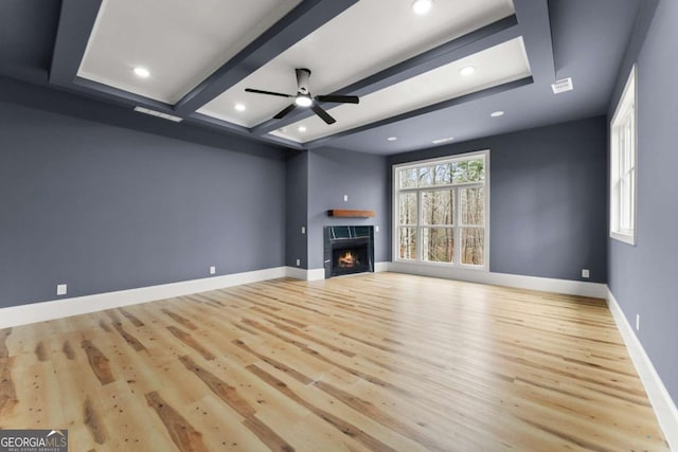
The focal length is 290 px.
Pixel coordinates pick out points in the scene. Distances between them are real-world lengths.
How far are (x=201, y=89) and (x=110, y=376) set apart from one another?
3.15 m

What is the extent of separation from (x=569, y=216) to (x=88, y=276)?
7376 mm

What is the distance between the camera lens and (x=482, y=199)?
5.95 m

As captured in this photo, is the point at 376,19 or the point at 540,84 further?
the point at 540,84

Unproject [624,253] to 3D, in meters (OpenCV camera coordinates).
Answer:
(3.01, 0.29, 3.08)

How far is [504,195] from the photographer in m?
5.56

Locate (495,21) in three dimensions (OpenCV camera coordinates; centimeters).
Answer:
(133, -174, 249)

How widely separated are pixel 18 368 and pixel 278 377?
2165 mm

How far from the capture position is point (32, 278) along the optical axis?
3.59 m

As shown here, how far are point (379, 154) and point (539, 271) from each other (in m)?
4.20

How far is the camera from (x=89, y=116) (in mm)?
4027

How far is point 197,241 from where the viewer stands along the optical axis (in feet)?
16.9

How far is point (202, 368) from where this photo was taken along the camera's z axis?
7.89 feet

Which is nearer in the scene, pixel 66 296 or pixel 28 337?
pixel 28 337

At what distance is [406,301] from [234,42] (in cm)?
395

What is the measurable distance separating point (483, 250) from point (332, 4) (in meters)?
5.21

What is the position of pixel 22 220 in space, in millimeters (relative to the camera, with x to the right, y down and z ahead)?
(-3843, -64, 3553)

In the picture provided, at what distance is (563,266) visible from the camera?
16.1 feet

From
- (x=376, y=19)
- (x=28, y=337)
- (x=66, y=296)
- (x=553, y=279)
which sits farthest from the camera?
(x=553, y=279)

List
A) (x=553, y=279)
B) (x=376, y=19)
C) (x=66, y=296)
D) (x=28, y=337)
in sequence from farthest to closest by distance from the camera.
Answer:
1. (x=553, y=279)
2. (x=66, y=296)
3. (x=28, y=337)
4. (x=376, y=19)

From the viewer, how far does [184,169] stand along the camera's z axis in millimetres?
5012

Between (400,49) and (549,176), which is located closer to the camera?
(400,49)

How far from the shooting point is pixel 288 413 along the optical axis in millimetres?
1827
